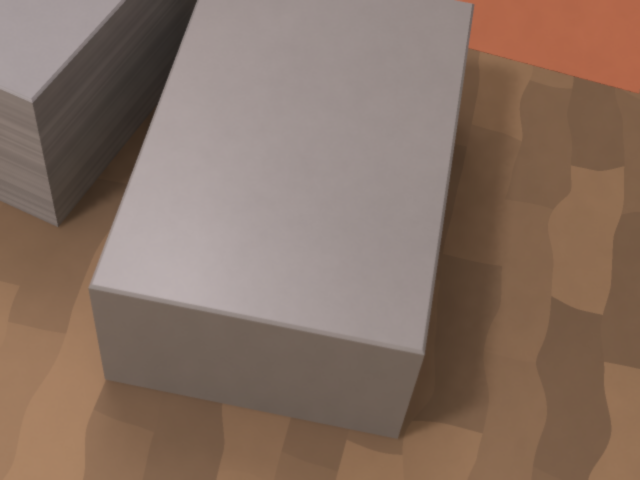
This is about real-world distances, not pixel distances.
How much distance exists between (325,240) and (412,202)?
0.028m

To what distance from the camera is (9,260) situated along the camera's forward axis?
1.063ft

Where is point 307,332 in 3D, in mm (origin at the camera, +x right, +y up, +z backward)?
(-3, -23, -261)

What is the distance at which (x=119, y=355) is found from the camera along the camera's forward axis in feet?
0.947

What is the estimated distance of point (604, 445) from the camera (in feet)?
0.995

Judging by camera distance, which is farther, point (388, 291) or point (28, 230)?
point (28, 230)

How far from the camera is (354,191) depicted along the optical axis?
287mm

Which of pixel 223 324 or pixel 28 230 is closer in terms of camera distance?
pixel 223 324

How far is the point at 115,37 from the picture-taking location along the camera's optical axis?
31.6cm

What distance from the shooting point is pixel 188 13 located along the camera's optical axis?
35.9 centimetres

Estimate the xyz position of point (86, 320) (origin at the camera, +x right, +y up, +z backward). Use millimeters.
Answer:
(-70, -24, -314)

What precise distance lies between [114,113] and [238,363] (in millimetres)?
102

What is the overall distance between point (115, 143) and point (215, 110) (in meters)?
0.060

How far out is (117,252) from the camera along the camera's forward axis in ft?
0.883

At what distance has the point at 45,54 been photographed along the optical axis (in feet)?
0.970

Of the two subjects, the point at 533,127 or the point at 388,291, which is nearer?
the point at 388,291

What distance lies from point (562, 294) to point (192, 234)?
0.126 metres
